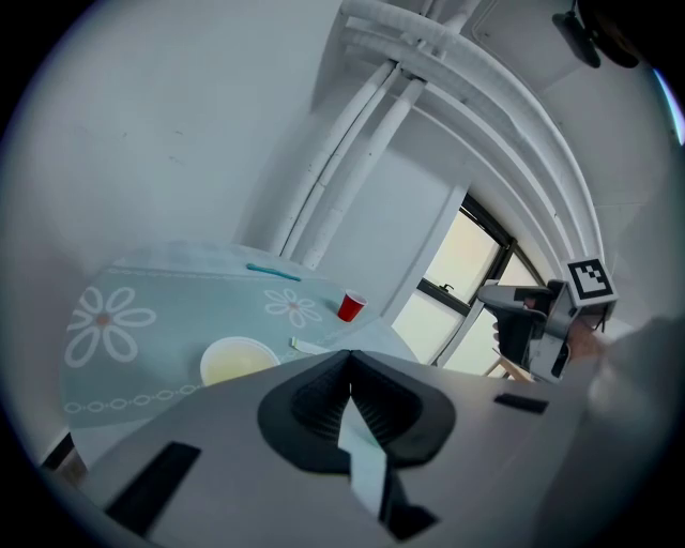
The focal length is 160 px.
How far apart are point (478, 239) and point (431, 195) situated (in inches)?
33.01

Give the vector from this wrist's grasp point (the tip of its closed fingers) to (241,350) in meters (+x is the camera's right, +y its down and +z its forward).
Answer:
(-0.113, 0.025, 0.029)

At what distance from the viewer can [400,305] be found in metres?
1.030

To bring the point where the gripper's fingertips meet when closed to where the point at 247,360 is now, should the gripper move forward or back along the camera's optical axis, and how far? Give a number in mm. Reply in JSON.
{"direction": "forward", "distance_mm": 27}

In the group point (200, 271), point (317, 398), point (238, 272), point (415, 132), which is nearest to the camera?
point (317, 398)

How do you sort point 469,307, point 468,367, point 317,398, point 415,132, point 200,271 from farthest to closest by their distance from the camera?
point 468,367 > point 469,307 > point 415,132 > point 200,271 > point 317,398

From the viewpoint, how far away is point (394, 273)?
0.989m

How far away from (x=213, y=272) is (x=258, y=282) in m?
0.117

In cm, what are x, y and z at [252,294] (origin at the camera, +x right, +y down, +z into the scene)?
(-21.4, 4.9, 34.2)

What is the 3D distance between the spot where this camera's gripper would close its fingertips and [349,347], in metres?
0.269

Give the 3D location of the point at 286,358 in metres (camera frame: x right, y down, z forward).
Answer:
(-0.096, 0.139, 0.239)

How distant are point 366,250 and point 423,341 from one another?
3.875 ft

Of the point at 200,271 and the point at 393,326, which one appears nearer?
the point at 200,271

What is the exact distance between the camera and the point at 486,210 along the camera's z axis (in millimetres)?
1123

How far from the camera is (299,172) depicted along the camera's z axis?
2.589 feet

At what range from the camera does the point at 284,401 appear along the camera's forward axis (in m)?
0.048

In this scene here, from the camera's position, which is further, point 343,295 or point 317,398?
point 343,295

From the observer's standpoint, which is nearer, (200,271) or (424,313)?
(200,271)

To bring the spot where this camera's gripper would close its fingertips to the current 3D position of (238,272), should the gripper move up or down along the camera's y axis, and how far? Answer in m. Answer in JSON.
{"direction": "up", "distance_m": 0.056}

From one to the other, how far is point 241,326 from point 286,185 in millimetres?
816

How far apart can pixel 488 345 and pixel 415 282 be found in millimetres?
1631

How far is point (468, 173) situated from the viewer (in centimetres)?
82.8

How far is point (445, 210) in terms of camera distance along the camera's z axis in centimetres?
88.6

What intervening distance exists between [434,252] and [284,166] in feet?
3.375

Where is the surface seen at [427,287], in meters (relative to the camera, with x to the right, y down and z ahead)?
(0.712, 0.120, 1.303)

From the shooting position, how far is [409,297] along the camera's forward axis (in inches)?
39.90

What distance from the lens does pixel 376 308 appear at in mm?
1050
